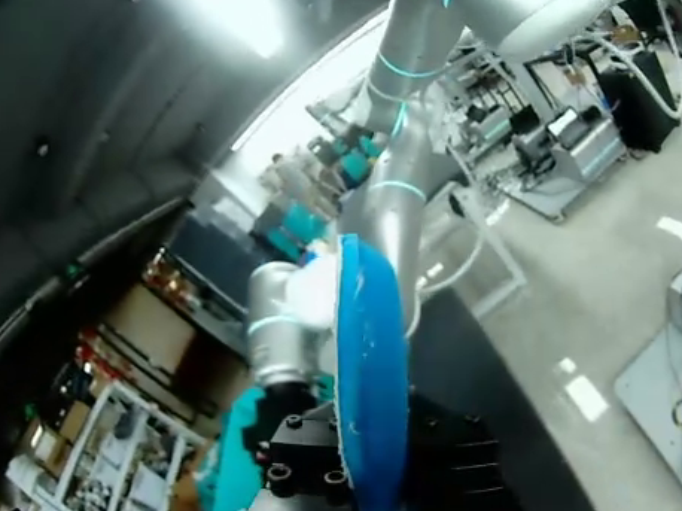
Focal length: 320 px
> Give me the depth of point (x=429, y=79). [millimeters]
Approximately 385 millimeters
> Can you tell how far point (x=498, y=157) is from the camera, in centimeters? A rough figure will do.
Approximately 259 centimeters
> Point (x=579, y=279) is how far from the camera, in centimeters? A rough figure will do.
Approximately 114 centimeters
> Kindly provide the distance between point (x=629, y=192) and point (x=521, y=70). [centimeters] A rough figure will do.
Approximately 95 centimeters
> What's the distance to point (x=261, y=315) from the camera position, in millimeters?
Approximately 423 millimeters
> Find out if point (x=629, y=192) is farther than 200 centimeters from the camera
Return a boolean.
False
